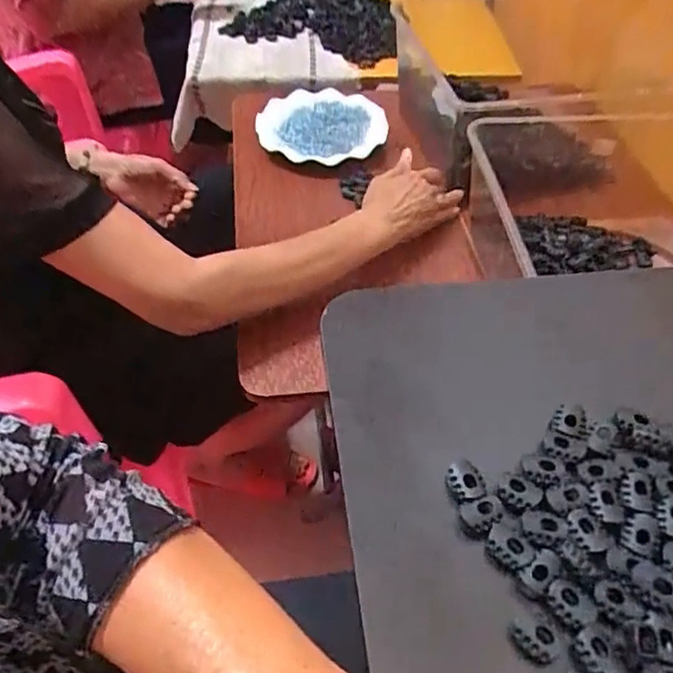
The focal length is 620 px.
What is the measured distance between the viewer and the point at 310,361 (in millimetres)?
628

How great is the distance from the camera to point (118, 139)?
4.091ft

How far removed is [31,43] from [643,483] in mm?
1306

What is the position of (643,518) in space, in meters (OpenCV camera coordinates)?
(0.149, 0.088, 0.299)

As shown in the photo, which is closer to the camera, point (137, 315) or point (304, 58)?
point (137, 315)

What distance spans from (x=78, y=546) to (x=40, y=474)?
0.039 meters

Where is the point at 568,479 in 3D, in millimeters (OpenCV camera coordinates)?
(117, 72, 311)

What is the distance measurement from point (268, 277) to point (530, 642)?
1.352 ft

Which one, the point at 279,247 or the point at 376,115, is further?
the point at 376,115

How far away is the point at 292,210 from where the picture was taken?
37.13 inches

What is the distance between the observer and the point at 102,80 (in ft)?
3.990

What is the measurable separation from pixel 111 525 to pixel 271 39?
1166 millimetres

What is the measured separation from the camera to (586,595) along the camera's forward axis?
0.899ft

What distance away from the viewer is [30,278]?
60.3 cm

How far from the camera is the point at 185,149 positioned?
1.224 metres

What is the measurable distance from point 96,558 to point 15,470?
0.173 feet

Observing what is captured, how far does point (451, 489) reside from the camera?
30.9 cm

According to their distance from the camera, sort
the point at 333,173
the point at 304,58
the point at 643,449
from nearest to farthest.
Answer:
the point at 643,449, the point at 333,173, the point at 304,58

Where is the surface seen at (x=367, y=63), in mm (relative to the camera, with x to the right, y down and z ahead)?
(55, -495, 1122)

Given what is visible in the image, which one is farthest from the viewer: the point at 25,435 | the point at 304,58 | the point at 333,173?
the point at 304,58

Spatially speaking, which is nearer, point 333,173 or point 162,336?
point 162,336

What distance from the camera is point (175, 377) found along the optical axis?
63.9 cm

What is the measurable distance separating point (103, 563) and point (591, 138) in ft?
2.394
